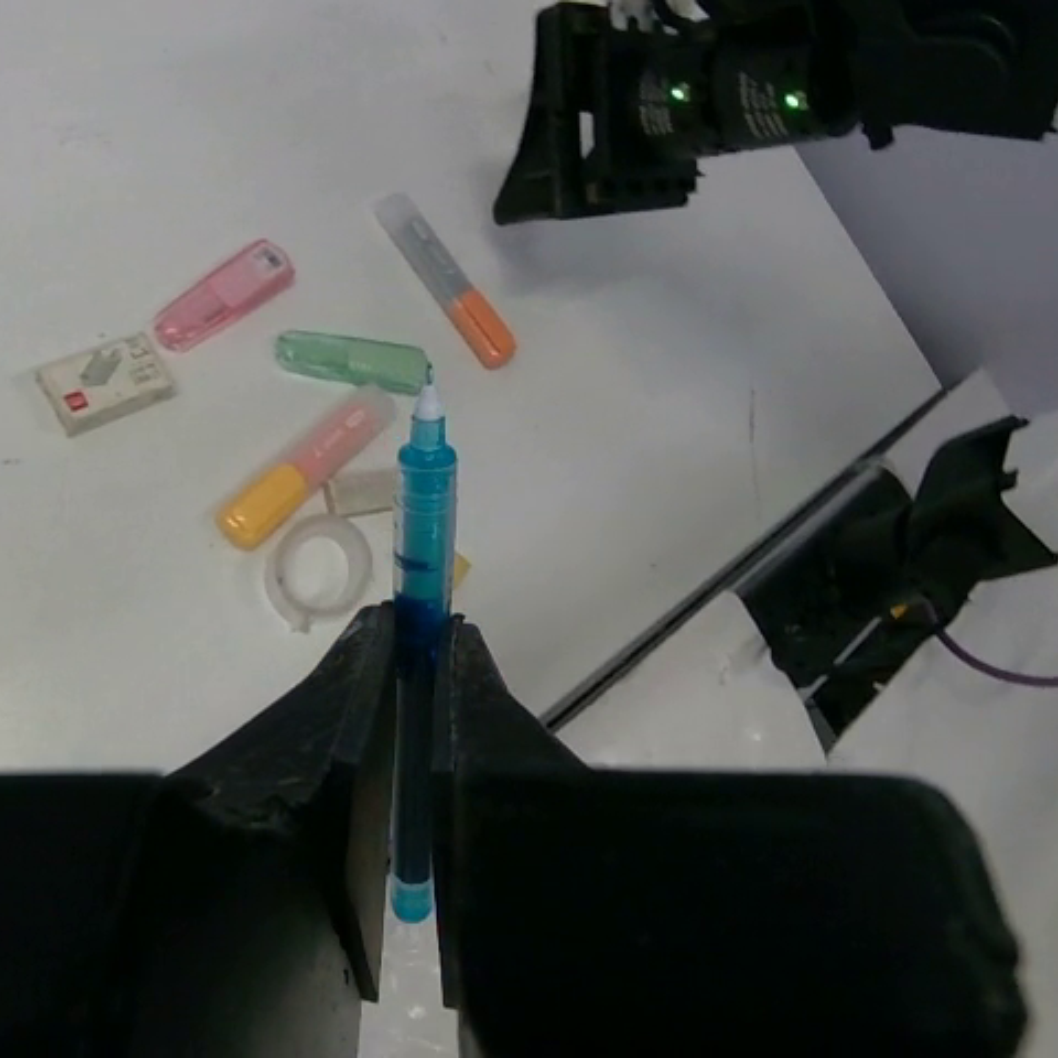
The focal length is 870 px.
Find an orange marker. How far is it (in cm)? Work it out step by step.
Pixel: (459, 292)
Edges: (384, 198), (507, 362)
Span in pixels = sqrt((507 - 384)^2 + (362 - 198)^2) = 205 px
Actual span ≈ 12.3 cm
Distance = focal length * actual span / span in pixels = 870 * 12.3 / 205 = 52.2 cm
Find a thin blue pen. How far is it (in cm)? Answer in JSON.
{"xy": [426, 519], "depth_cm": 12.9}
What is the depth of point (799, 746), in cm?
54.1
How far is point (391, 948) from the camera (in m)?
0.398
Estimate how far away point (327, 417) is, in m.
0.452
